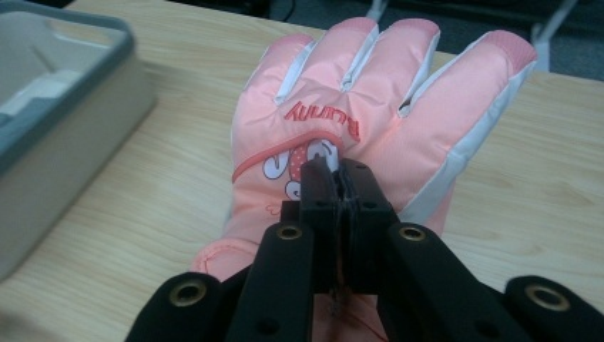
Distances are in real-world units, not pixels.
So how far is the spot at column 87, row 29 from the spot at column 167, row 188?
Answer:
My estimate is 20.0 cm.
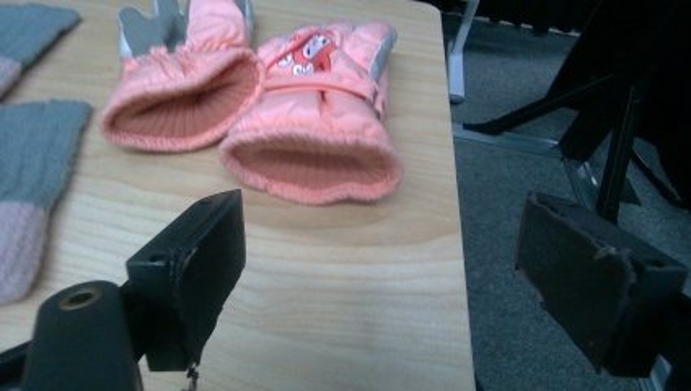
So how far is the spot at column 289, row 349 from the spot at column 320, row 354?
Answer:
My estimate is 1.4 cm.
